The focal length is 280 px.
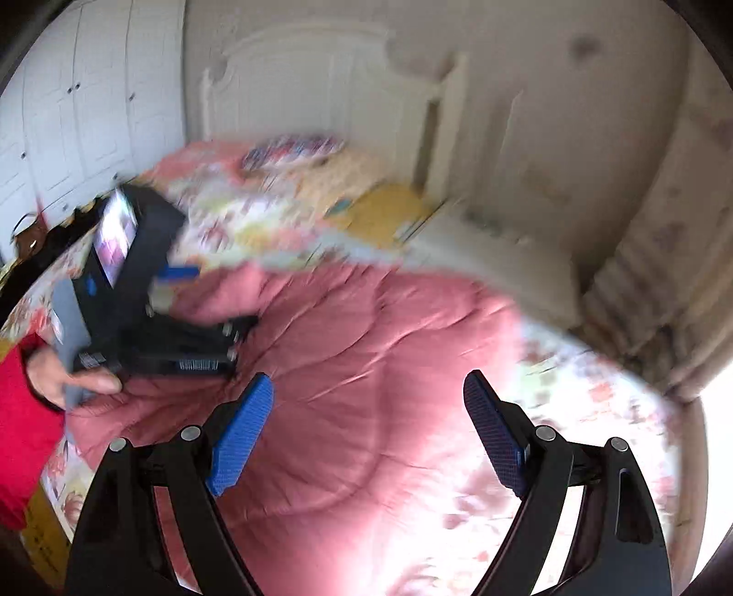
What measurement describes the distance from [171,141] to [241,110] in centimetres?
80.2

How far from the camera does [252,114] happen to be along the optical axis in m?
1.157

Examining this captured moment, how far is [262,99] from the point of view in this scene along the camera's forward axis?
3.517 ft

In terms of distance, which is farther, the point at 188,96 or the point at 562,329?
the point at 188,96

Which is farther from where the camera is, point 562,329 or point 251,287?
point 562,329

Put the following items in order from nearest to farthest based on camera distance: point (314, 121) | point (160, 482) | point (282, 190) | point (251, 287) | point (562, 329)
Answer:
point (160, 482), point (251, 287), point (562, 329), point (282, 190), point (314, 121)

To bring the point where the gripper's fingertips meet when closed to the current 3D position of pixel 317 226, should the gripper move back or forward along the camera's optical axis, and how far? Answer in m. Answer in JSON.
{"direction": "forward", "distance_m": 0.353}

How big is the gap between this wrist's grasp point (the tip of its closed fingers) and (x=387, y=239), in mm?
678

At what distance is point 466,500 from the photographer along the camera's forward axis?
0.181m

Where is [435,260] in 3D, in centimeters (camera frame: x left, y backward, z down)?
(-17.8, -71.7, -11.2)

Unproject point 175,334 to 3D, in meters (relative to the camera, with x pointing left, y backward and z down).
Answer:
(0.145, -0.179, 0.024)

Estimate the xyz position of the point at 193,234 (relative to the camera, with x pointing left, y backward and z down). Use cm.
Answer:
(28.7, -39.6, -11.4)

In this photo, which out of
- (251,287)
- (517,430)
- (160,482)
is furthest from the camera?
(251,287)

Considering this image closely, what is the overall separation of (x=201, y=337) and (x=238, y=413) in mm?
140

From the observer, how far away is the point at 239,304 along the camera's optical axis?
26.7cm

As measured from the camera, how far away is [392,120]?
873 mm

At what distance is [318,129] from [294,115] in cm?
15.8

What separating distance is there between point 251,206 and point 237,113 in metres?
1.256

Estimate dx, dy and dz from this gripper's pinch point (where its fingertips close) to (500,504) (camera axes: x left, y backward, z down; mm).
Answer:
(-112, -47, 134)

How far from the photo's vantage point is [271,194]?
48.7cm

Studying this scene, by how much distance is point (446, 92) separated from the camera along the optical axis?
701 mm

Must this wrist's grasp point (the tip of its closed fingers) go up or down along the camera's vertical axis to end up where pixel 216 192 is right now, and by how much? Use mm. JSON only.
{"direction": "up", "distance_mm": 255}

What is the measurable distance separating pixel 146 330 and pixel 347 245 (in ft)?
1.105

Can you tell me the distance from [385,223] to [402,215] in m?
0.078

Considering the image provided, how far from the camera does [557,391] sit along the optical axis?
280 mm

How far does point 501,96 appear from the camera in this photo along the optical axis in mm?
656

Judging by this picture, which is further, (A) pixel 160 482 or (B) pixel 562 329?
(B) pixel 562 329
